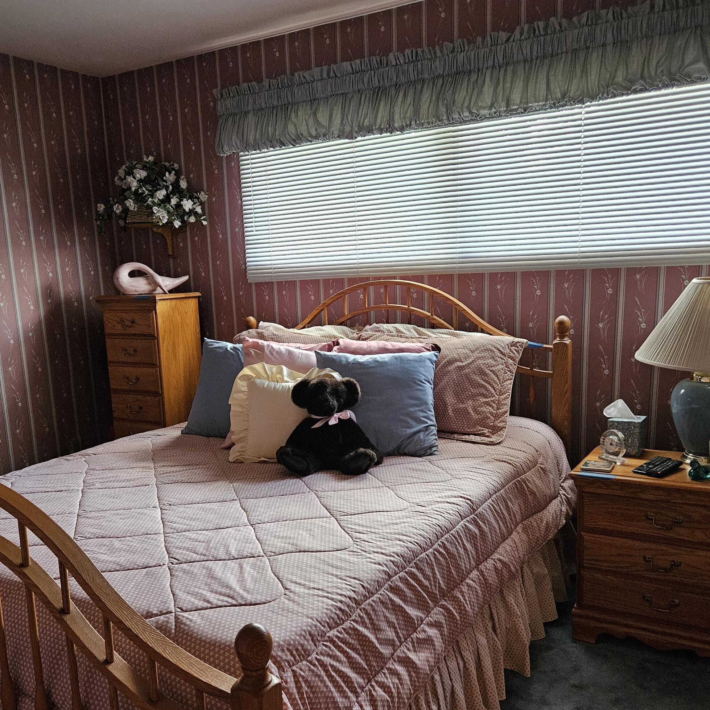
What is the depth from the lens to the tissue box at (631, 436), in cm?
272.0
